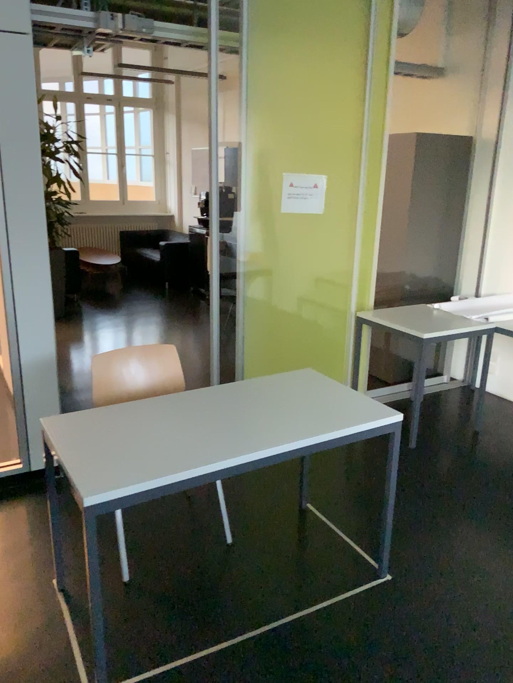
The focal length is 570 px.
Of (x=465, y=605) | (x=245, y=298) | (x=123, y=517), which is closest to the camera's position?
(x=465, y=605)

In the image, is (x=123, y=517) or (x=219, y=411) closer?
(x=219, y=411)

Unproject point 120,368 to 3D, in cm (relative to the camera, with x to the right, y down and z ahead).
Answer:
(-60, 15, 253)

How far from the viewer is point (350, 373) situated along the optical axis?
3967mm

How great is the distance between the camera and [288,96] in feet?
10.6

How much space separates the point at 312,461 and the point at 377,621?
4.07 ft

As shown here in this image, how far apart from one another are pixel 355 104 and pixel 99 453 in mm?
2675

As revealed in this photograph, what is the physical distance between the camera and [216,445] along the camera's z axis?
6.15 feet

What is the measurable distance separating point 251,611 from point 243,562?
28 cm

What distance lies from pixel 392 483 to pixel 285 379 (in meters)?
0.62

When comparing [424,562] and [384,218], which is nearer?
[424,562]

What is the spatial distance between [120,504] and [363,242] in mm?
2579

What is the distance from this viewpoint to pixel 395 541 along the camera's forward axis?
256 cm

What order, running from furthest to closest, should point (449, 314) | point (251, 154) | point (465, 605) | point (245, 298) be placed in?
1. point (449, 314)
2. point (245, 298)
3. point (251, 154)
4. point (465, 605)

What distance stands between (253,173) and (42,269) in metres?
1.28

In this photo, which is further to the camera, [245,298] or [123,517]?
[245,298]

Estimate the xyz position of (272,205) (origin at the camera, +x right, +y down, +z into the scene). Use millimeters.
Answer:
(102, -767, 3385)

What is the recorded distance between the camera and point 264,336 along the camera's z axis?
3.58m

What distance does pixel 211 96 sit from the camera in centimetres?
306

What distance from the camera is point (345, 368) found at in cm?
395

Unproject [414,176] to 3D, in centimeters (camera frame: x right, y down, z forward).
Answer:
(115, -115, 412)

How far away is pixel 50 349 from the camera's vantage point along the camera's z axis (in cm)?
293

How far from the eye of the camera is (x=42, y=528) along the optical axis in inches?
102
